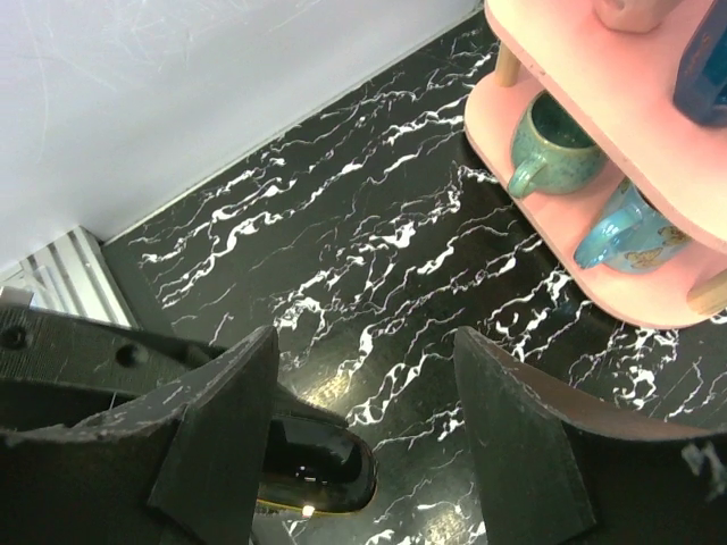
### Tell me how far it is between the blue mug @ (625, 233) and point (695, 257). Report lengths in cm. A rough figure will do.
13 centimeters

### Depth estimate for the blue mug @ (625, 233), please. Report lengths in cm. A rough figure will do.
41 centimeters

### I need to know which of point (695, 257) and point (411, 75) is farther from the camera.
point (411, 75)

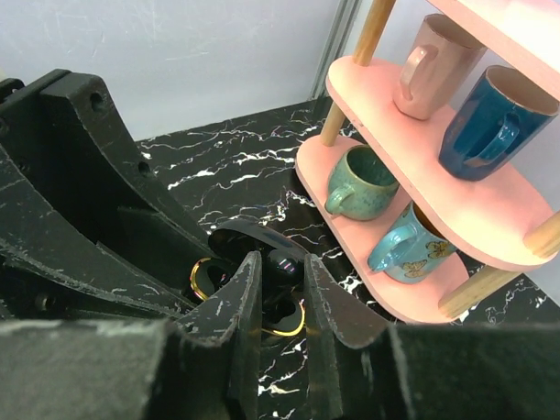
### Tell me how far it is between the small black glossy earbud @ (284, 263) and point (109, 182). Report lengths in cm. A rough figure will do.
8 centimeters

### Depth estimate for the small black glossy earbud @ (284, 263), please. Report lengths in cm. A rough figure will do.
14 centimeters

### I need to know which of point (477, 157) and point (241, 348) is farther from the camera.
point (477, 157)

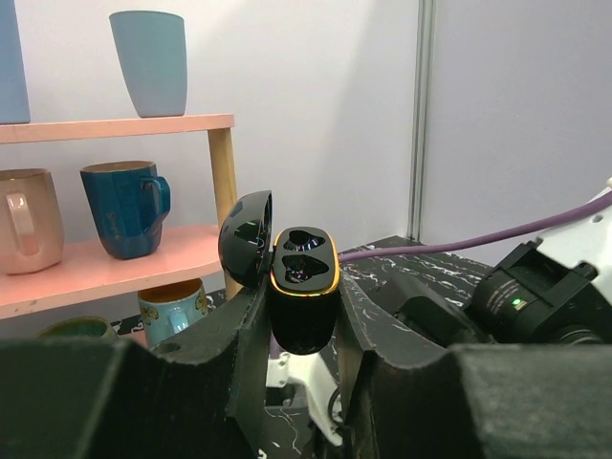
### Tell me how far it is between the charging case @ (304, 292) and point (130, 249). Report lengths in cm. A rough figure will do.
40 centimeters

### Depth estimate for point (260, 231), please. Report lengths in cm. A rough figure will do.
11 centimeters

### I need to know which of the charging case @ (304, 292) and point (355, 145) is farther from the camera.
point (355, 145)

